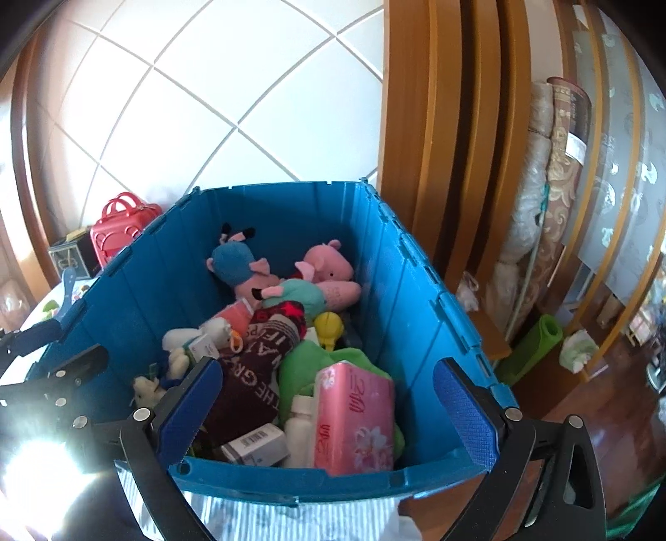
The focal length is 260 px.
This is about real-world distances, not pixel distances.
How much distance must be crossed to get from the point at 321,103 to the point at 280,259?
468 millimetres

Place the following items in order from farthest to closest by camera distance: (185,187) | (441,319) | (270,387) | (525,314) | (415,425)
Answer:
(525,314), (185,187), (270,387), (415,425), (441,319)

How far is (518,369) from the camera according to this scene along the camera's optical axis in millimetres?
918

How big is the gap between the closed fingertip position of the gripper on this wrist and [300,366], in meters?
0.19

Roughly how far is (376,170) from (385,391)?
27.00 inches

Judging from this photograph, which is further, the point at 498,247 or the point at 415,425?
the point at 498,247

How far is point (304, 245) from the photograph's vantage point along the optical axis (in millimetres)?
599

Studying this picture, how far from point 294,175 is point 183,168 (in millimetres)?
371

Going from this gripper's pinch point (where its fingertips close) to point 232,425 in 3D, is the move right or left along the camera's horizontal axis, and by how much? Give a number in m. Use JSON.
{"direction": "left", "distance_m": 0.091}

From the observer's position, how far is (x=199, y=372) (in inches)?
3.60

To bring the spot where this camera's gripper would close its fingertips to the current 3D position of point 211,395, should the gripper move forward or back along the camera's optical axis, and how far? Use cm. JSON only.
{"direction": "back", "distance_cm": 3.3}

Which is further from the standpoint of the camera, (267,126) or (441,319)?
(267,126)

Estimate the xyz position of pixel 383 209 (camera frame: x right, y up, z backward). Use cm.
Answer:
(8.3, 11.1, -36.6)

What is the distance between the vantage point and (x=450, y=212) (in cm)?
70.1

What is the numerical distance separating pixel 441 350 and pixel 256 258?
499 mm

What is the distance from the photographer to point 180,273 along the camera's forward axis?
40.7cm

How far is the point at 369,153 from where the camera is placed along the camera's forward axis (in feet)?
2.31

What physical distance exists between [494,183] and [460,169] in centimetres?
14.7

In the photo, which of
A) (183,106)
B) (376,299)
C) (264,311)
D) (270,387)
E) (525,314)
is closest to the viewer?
(270,387)

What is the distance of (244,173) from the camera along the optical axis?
71.0cm

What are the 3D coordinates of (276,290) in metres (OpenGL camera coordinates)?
(-0.083, -0.010, -0.408)

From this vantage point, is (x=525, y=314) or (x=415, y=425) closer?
(x=415, y=425)

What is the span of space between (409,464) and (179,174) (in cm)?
91.5

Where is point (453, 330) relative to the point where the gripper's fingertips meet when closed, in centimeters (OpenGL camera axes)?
(9.7, 0.1, -5.2)

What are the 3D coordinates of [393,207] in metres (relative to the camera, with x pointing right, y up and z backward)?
(0.192, 0.224, -0.705)

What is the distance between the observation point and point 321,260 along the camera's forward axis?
0.51 meters

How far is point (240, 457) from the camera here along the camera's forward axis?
177mm
